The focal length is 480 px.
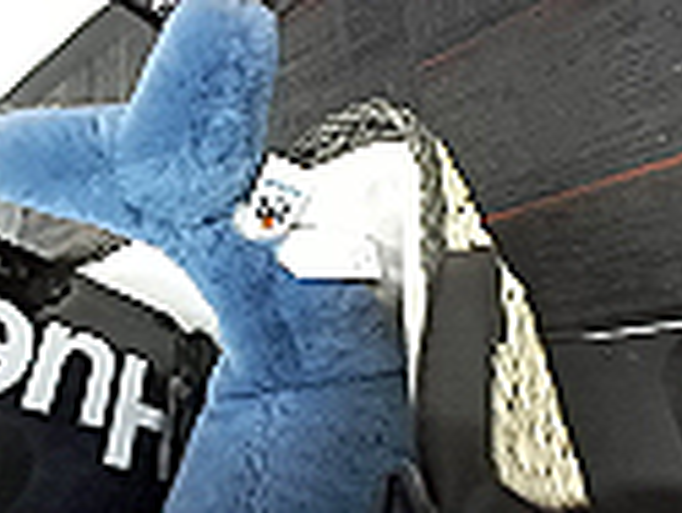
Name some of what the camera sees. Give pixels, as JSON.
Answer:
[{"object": "blue plush toy", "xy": [264, 341]}]

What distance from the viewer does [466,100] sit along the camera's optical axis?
0.796 meters

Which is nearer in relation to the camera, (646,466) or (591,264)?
(646,466)

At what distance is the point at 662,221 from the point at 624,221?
45 mm

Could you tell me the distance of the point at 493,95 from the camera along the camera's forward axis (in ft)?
2.541

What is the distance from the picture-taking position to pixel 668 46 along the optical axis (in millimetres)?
659

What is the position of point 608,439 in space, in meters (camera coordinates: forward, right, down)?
(0.394, 0.225, 0.154)

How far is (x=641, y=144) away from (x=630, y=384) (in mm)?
412

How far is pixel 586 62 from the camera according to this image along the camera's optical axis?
71.1 centimetres

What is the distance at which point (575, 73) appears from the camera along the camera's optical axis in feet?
2.348

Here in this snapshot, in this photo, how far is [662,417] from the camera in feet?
1.241

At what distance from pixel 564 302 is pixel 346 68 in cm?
59.0

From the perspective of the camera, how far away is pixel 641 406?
0.388 metres

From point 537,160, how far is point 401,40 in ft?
1.144

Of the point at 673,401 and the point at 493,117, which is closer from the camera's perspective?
the point at 673,401

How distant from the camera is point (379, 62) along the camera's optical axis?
0.892 m

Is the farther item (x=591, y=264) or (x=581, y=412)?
(x=591, y=264)

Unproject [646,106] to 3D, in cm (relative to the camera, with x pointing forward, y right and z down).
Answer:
(66.3, 43.1, -21.2)
